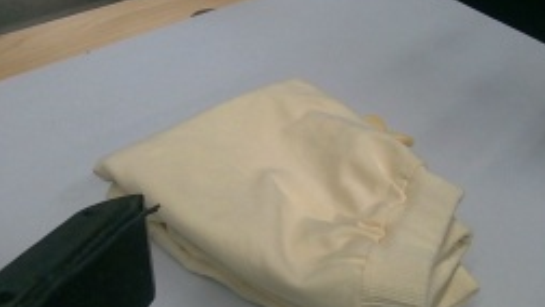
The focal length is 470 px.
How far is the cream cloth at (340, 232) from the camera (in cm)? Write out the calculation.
Actual size: about 19.6 cm
Edge pixels: (172, 129), (460, 305)
Apparent size = sqrt((460 - 172)^2 + (305 - 129)^2) = 338 px
Distance = focal length * actual size / apparent size = 470 * 19.6 / 338 = 27.3 cm
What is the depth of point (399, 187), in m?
0.264
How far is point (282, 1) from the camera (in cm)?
50.5
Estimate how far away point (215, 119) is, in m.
0.307
